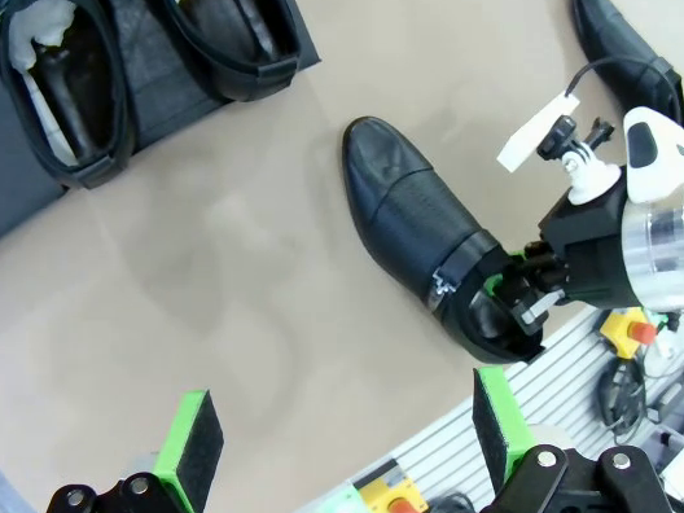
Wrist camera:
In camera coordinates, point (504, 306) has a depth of 34.6 centimetres.
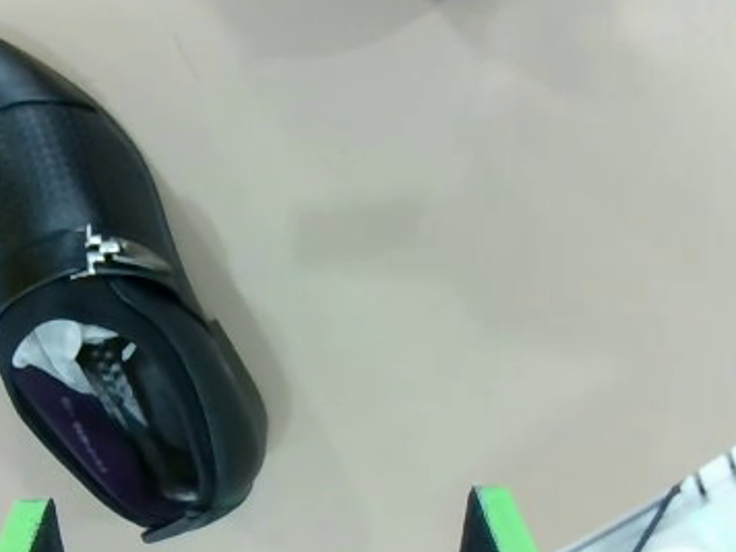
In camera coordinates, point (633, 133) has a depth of 34.4 centimetres.
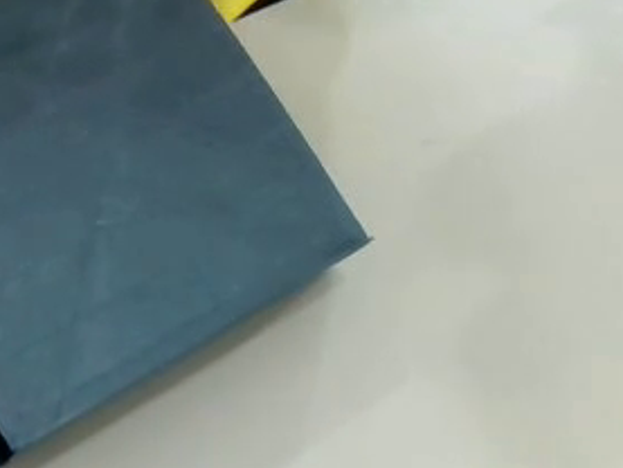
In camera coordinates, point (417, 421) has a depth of 45.4 centimetres.
